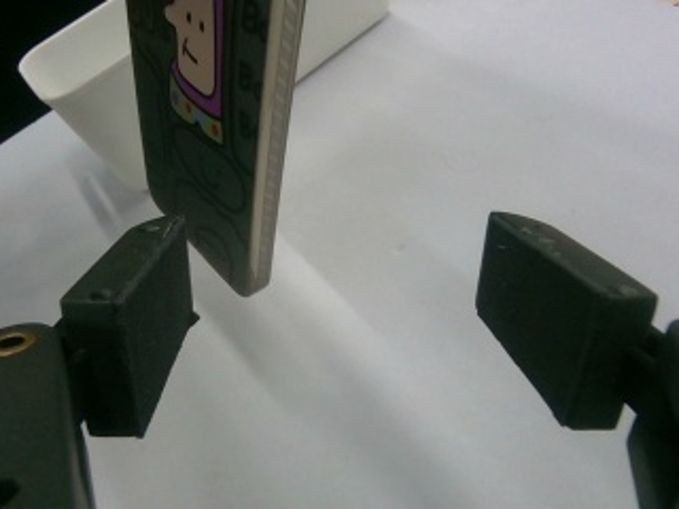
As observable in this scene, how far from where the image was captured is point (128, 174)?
1.038 ft

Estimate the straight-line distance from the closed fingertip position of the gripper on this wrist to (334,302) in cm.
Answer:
13.2

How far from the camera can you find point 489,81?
0.314 meters

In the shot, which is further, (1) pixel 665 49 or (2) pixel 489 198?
(1) pixel 665 49

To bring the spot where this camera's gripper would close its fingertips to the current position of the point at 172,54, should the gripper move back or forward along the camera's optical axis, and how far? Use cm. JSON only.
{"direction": "forward", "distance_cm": 3.2}

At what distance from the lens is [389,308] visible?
234 mm

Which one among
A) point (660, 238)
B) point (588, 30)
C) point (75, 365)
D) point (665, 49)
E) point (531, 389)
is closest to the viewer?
point (75, 365)

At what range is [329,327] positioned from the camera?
0.772 ft

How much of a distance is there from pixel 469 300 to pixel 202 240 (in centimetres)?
12.8

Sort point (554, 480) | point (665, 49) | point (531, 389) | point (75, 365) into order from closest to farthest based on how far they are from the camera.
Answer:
point (75, 365) < point (554, 480) < point (531, 389) < point (665, 49)

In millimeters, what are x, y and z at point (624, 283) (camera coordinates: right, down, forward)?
(47, 5, 79)

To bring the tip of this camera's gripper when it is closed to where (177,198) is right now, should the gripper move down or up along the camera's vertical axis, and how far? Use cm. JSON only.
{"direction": "up", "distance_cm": 3.1}

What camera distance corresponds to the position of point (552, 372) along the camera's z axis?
0.290 feet

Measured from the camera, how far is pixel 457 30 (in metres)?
0.358

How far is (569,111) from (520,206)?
7.7 centimetres

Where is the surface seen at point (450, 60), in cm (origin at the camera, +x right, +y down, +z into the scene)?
(7.9, -14.0, 33.8)

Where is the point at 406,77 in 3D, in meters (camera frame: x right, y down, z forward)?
(0.048, -0.129, 0.340)

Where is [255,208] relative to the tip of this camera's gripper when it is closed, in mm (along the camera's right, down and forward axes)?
(-27, -23, 35)

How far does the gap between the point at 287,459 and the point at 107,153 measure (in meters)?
0.230

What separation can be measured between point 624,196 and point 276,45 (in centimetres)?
19.8

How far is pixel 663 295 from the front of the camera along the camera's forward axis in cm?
20.5

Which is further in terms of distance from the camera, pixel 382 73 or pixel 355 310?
pixel 382 73

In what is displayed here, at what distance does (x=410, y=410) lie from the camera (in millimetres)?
202

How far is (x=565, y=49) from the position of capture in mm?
312

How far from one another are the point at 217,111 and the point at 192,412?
0.507ft

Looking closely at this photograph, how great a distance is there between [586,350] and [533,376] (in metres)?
0.017

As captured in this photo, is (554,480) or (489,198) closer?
(554,480)
